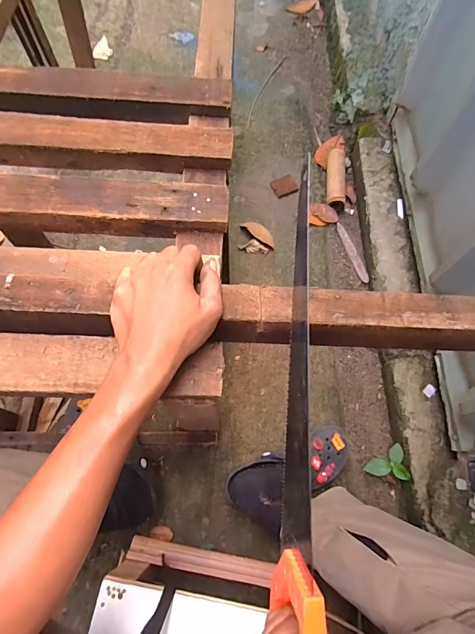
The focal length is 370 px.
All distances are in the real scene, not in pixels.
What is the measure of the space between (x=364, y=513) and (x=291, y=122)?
1.06m

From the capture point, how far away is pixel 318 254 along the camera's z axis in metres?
0.96

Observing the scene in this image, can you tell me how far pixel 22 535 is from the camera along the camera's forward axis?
27.6 centimetres

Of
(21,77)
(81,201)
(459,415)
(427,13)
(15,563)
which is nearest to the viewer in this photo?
(15,563)

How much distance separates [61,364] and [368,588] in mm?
488

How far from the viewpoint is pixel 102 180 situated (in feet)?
1.55

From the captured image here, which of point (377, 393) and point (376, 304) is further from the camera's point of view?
point (377, 393)

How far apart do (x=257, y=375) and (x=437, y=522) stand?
16.70 inches

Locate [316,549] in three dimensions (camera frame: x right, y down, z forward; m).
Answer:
(0.120, 0.352, 0.567)

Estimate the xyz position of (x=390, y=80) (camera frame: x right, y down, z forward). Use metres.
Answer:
(0.415, -0.642, 1.017)

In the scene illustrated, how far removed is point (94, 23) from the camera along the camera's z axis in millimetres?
1288

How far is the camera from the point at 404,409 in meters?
0.76

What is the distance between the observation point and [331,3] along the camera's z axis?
1302 mm

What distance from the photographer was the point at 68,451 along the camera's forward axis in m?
0.30

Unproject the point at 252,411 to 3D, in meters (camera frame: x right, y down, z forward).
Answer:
(0.032, 0.203, 0.807)

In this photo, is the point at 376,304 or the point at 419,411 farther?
the point at 419,411

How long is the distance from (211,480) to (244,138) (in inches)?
36.44

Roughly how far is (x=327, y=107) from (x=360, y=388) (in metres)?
0.91

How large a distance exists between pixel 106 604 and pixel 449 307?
55.1 centimetres

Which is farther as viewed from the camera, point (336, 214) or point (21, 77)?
point (336, 214)

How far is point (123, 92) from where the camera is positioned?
0.54 metres

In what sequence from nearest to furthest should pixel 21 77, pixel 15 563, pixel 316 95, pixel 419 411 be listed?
pixel 15 563, pixel 21 77, pixel 419 411, pixel 316 95

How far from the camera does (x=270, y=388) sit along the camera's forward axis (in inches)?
32.40
